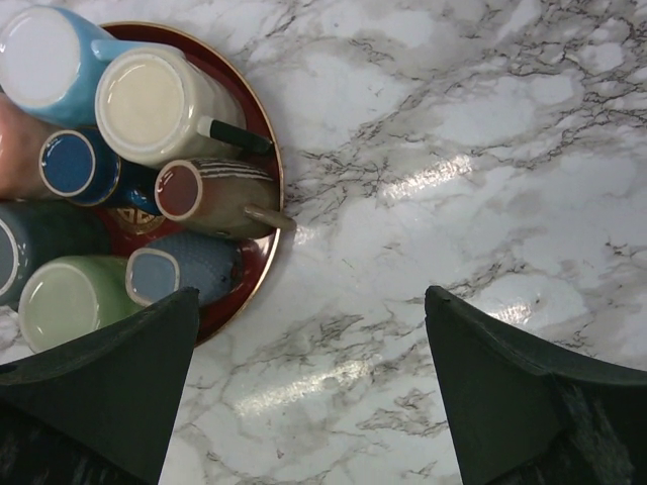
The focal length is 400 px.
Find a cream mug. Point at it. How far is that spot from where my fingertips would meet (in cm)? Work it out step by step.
Where the fingertips would meet: pixel (309, 297), depth ≈ 14.9 cm
Cream mug: pixel (163, 111), depth ≈ 27.6 cm
Forward = object depth - fingertip depth = 27.6 - 14.9 = 12.7 cm
Right of the fingertips ≈ -10.8 cm
Down from the fingertips ≈ -11.3 cm
Straight-line distance = √(forward² + right² + down²) = √(12.7² + (-10.8)² + (-11.3)²) = 20.1 cm
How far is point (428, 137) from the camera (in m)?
0.33
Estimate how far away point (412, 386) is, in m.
0.34
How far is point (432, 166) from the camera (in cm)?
33.1
